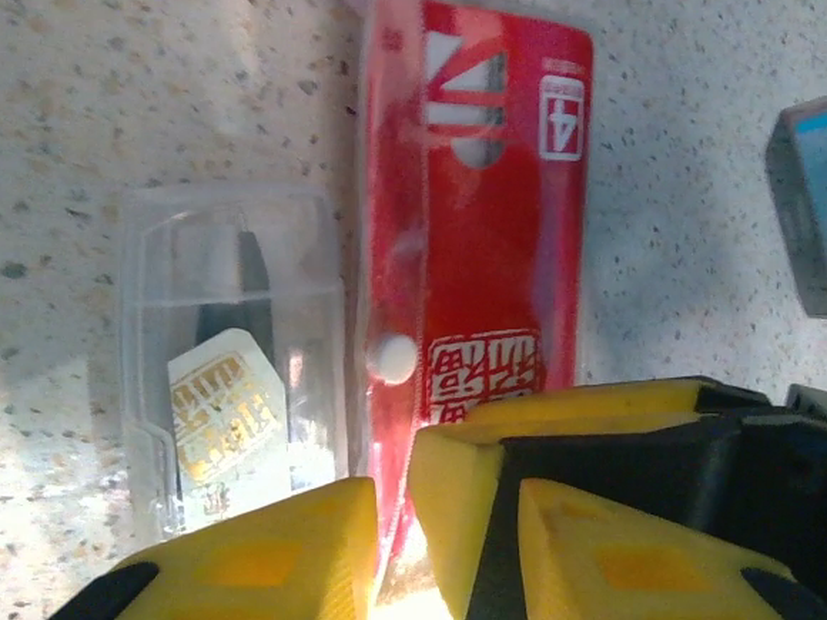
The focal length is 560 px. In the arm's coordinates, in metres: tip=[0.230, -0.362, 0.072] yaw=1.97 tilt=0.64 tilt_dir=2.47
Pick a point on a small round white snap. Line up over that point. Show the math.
Small round white snap: at (394, 357)
Spot straight below the gripper: (322, 403)
Gap right in the image ~ 0.015 m
Gap up in the image ~ 0.012 m
Image right, in the arm's axes = (cos(yaw), sin(yaw)) = (cos(1.97), sin(1.97)) = (-0.389, 0.921)
Image up, in the arm's axes = (-sin(yaw), cos(yaw)) = (-0.921, -0.389)
Move = gap right * image right + gap up * image up = 0.015 * (-0.389, 0.921) + 0.012 * (-0.921, -0.389) = (-0.017, 0.009) m
Goal = tip + move = (0.230, -0.362) + (-0.017, 0.009) = (0.213, -0.353) m
Length of the move = sqrt((-0.017)**2 + 0.009**2) = 0.019 m
Lined up to begin with (within 0.02 m)? 0.019 < 0.02, so yes
